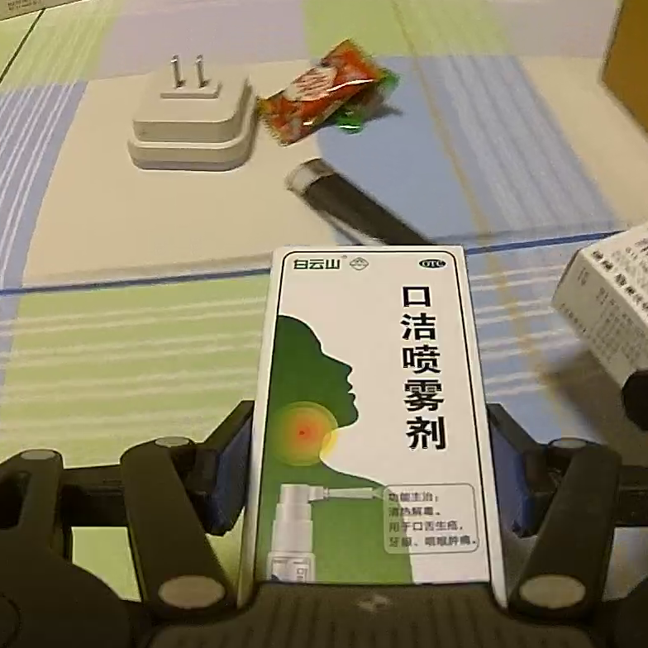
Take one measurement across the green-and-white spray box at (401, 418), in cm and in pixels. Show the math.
Physical span: about 5.3 cm
Opposite edges: (254, 424), (487, 415)
Span in the image = sqrt((487 - 254)^2 + (424 - 415)^2) = 233 px
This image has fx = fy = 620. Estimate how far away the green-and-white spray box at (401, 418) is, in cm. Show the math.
Depth = focal length * physical span / span in the image = 620 * 5.3 / 233 = 14.1 cm
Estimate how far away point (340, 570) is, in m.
0.11
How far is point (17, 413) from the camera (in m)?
0.20
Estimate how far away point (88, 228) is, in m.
0.27
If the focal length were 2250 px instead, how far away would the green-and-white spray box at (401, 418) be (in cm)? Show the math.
Depth = focal length * physical span / span in the image = 2250 * 5.3 / 233 = 51.2 cm
